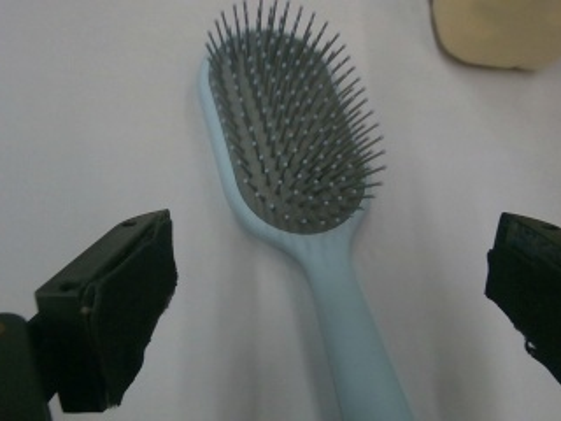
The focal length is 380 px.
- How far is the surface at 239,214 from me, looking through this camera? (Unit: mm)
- about 167 mm
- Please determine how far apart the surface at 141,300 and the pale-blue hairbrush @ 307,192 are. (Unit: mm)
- about 103 mm
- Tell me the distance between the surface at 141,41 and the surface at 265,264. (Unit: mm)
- about 134 mm
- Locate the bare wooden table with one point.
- I don't see a bare wooden table.
